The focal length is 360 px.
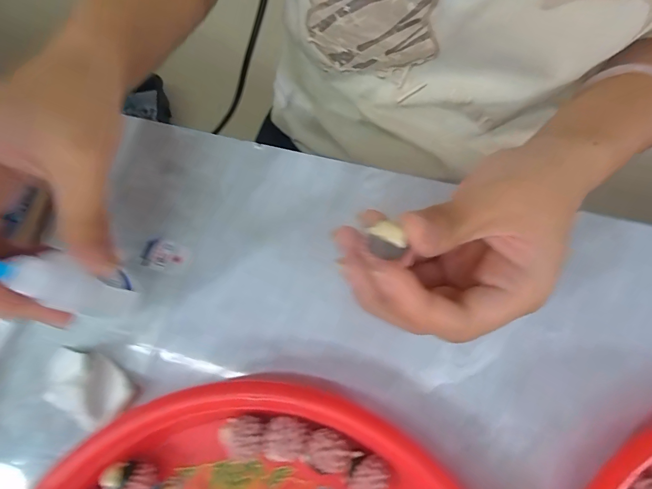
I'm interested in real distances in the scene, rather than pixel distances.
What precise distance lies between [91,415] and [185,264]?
88 mm

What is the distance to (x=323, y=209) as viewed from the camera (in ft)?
0.71

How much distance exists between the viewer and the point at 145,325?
0.20 metres

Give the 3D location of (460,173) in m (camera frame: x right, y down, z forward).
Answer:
(0.120, -0.063, 0.321)

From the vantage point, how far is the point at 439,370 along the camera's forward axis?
0.19 m

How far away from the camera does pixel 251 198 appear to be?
8.71 inches

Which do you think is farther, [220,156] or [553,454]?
[220,156]

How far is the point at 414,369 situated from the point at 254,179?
0.14 metres

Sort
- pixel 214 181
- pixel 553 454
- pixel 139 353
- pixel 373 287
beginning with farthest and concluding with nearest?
pixel 214 181
pixel 139 353
pixel 553 454
pixel 373 287

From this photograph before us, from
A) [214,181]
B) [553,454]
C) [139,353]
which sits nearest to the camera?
[553,454]

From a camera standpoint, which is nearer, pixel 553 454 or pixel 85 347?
pixel 553 454

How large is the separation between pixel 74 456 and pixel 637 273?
296 mm

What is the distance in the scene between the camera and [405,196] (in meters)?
0.22

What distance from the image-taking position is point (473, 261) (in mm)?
163

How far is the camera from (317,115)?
356 mm

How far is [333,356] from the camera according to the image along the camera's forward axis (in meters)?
0.19

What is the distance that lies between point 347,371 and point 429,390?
0.04 m

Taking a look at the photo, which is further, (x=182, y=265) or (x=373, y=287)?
(x=182, y=265)

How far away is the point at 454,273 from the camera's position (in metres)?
0.17

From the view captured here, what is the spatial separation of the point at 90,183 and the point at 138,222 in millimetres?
63

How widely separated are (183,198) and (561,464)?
244 millimetres

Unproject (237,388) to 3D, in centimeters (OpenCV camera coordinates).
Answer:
(-4.0, 6.6, 16.6)

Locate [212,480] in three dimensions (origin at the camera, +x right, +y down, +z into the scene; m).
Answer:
(-0.056, 0.115, 0.177)
